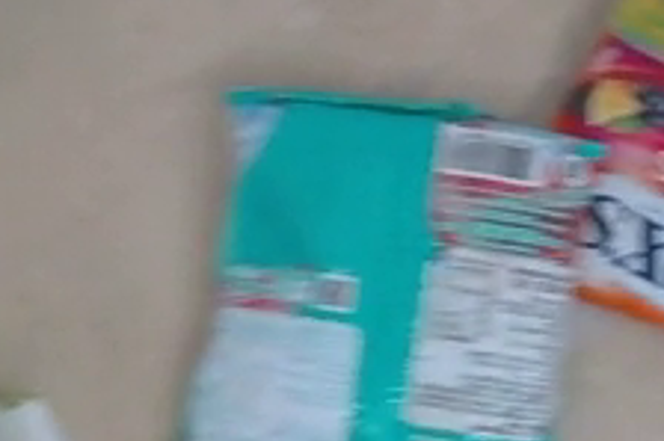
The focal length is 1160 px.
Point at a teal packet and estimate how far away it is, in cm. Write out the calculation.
Pixel: (395, 261)
Edges: (218, 305), (566, 345)
Size in pixels = √((566 − 218)² + (345 − 305)²) = 350 px
Real size ≈ 11.7 cm
Depth = focal length × real size ÷ size in pixels = 1160 × 11.7 ÷ 350 = 38.8 cm
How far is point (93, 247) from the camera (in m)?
0.426
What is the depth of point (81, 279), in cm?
42.4
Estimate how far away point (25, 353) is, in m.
0.418
